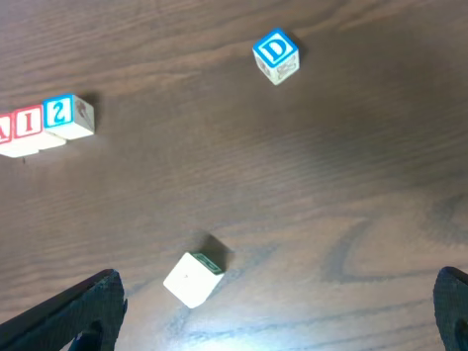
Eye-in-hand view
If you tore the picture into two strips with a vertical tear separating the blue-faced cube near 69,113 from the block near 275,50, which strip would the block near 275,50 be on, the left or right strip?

right

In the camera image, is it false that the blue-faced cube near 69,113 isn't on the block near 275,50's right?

no

